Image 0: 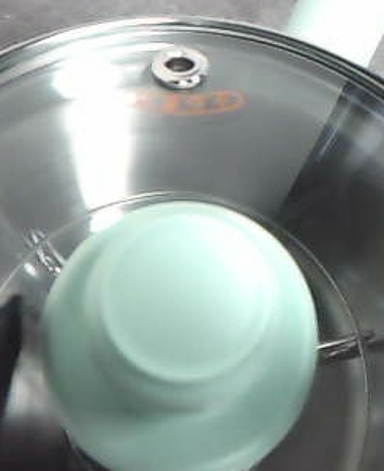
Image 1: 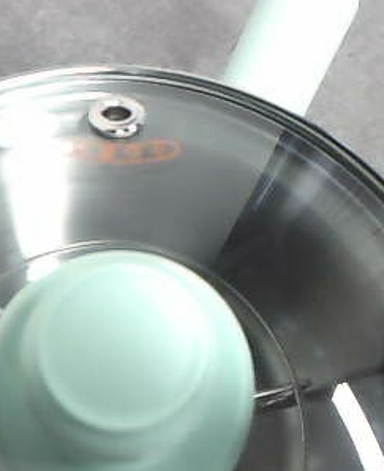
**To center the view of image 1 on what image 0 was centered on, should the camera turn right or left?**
left

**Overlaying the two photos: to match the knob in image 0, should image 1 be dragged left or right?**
right

